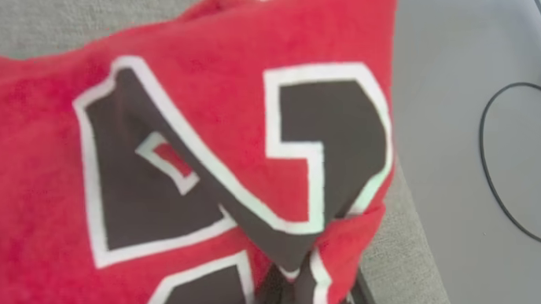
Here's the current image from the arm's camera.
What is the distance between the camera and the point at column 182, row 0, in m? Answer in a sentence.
Along the camera's viewing axis, the point at column 182, row 0 is 0.193 m out.
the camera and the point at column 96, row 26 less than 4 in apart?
no
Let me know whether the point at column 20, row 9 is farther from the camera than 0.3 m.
no
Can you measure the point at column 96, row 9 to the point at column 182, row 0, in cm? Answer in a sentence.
The segment joining the point at column 96, row 9 and the point at column 182, row 0 has a length of 3.7 cm.
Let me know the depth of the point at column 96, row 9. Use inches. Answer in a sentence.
From where the picture was taken, the point at column 96, row 9 is about 6.9 in away.
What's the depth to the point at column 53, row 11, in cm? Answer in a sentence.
The point at column 53, row 11 has a depth from the camera of 16.7 cm.
